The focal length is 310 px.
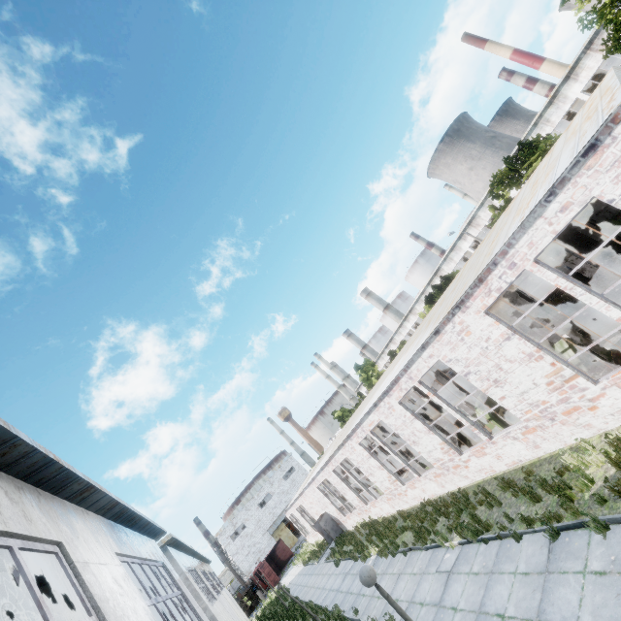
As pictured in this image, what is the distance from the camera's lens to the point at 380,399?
1438cm

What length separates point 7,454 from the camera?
3781 millimetres

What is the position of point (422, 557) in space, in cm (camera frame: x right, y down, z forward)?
(442, 974, 1224)

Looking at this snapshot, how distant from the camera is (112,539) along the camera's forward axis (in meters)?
6.37

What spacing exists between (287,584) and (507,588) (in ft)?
120

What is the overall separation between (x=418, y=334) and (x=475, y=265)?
5.25 meters

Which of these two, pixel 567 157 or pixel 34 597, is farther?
pixel 567 157

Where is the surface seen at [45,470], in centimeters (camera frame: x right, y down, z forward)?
(-382, 230, 447)

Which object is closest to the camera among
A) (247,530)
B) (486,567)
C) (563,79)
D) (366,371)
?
(486,567)

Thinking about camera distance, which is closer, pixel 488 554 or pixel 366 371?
pixel 488 554

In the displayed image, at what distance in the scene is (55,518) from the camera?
4465mm

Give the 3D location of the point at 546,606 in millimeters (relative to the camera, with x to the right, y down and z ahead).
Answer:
(4806, 6030, 6316)

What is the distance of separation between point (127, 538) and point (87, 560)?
162 inches

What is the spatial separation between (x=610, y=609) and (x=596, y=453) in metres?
3.90

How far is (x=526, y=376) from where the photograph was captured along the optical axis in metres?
9.10

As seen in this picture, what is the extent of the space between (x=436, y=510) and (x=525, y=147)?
21.9 metres

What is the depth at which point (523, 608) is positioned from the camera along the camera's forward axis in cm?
675

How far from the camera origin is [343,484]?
22609mm

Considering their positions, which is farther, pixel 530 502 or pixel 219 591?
pixel 219 591

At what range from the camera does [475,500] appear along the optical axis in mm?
11766

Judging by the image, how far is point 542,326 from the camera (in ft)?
36.1

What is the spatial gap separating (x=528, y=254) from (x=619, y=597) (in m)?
6.62

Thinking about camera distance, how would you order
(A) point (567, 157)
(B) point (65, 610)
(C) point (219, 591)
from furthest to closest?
(C) point (219, 591) > (B) point (65, 610) > (A) point (567, 157)
